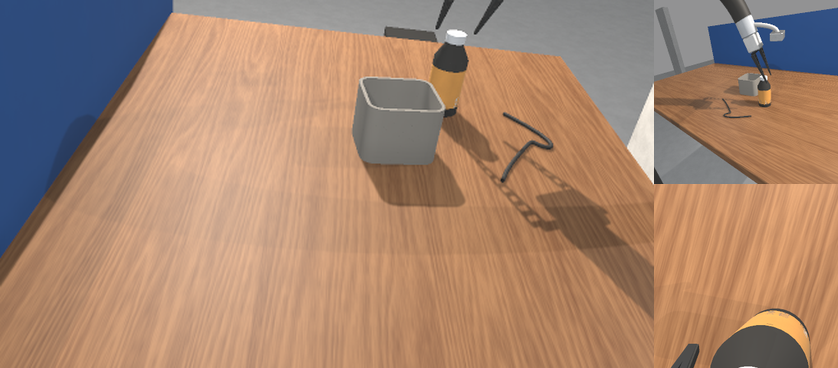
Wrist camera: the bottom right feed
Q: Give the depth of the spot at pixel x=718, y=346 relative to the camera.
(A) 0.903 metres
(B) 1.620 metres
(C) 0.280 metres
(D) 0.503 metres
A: C
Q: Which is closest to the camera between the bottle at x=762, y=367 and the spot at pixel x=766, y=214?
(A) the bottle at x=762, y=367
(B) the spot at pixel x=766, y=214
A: A
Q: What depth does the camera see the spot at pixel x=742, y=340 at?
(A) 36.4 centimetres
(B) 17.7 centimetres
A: B
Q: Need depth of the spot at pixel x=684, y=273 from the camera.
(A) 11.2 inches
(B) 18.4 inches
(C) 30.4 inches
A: A
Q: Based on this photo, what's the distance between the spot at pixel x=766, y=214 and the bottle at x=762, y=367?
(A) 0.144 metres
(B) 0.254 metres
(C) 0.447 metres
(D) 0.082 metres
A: A
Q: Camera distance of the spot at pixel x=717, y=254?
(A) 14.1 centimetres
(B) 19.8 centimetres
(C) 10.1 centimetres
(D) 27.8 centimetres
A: D
